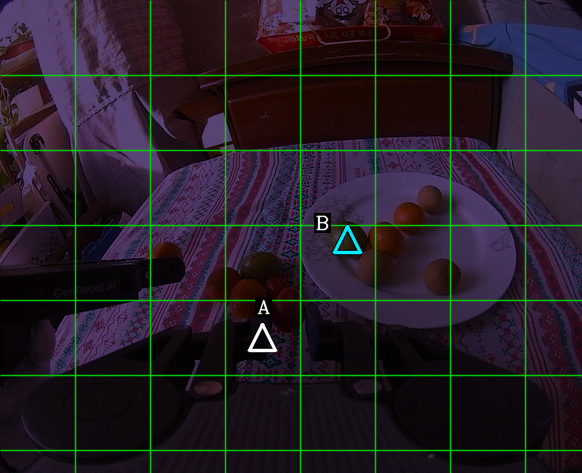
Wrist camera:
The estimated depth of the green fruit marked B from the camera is 8.4 inches.
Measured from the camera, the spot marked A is 3.7 inches away.
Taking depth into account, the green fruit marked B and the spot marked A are 5.3 inches apart.
